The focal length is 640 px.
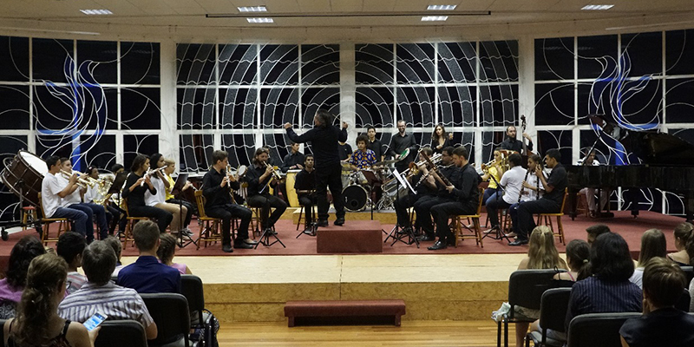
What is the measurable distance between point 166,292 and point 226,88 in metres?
9.83

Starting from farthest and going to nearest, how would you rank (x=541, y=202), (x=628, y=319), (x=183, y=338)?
(x=541, y=202), (x=183, y=338), (x=628, y=319)

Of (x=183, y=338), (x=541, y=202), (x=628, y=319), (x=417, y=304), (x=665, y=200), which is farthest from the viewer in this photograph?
(x=665, y=200)

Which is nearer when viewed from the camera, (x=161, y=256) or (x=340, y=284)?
(x=161, y=256)

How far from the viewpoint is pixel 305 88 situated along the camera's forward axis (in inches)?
520

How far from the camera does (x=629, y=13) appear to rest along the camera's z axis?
11750mm

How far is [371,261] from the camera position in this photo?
6.99 m

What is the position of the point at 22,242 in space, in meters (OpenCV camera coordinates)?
(-1.57, 0.33, 3.07)

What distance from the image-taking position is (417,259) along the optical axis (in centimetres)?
710

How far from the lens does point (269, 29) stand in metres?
13.0

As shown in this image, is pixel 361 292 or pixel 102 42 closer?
pixel 361 292

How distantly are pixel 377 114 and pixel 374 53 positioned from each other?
49.9 inches

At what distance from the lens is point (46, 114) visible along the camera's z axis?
39.7 ft

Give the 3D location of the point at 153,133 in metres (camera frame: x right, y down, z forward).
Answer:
(-3.91, -0.82, 12.90)

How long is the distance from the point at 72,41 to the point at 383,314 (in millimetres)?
9620

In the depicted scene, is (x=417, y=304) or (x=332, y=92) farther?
(x=332, y=92)

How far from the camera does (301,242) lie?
848cm

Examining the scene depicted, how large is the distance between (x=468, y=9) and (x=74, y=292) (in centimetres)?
962

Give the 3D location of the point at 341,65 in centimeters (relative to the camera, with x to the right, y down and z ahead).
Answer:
(-12, -224, 1322)

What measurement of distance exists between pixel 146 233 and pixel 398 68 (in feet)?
32.7

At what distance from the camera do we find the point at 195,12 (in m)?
11.4

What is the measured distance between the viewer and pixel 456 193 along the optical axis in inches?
308

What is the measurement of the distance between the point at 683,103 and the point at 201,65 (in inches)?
370
